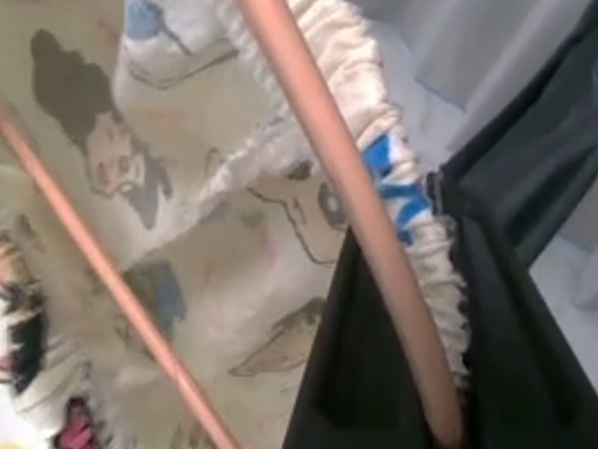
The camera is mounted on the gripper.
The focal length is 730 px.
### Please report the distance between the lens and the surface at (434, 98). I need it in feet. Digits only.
5.2

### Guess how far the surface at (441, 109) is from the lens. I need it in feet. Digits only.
5.2

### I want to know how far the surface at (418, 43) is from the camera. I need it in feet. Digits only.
5.2

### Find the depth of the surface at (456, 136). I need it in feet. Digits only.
5.1

